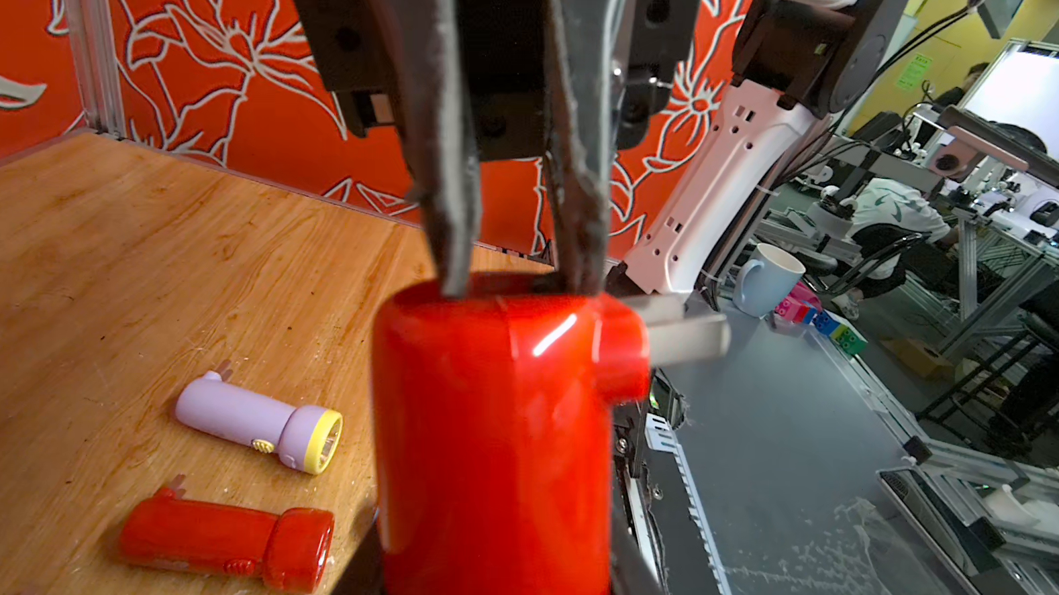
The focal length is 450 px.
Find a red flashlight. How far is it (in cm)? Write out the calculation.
Pixel: (178, 534)
Edges: (130, 516), (328, 552)
Size in pixels = √((328 - 130)² + (552 - 516)²) = 201 px
True size ≈ 12.4 cm
Distance from the camera = focal length · true size / size in pixels = 450 · 12.4 / 201 = 27.8 cm
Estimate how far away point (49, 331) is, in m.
0.39
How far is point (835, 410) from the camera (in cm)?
65.2
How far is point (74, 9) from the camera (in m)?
0.61
